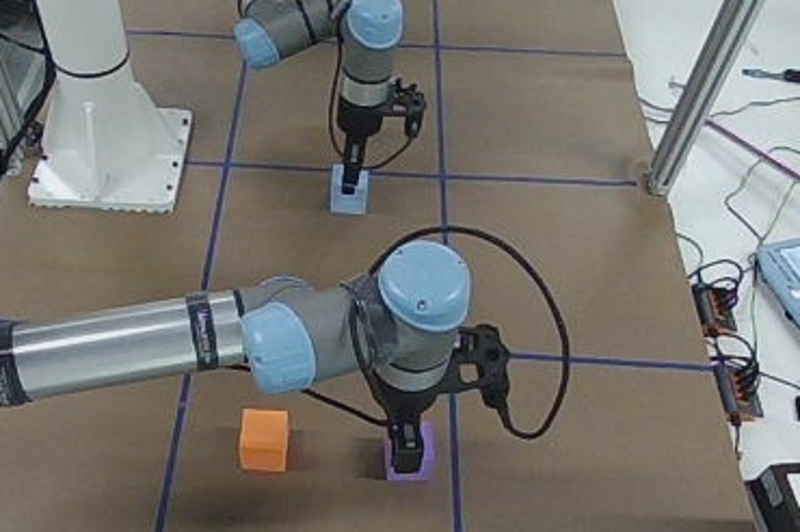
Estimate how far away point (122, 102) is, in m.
1.333
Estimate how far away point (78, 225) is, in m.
1.388
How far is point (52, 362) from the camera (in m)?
0.741
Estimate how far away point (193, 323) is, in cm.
76.1
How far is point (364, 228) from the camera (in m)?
1.386
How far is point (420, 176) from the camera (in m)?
1.469
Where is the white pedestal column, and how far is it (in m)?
(104, 141), 1.364 m
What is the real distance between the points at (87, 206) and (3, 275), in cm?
19.4
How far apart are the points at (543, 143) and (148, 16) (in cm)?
90.5
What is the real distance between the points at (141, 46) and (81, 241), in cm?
56.8
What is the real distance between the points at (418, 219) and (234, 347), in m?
0.721
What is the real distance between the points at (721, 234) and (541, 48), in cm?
54.1
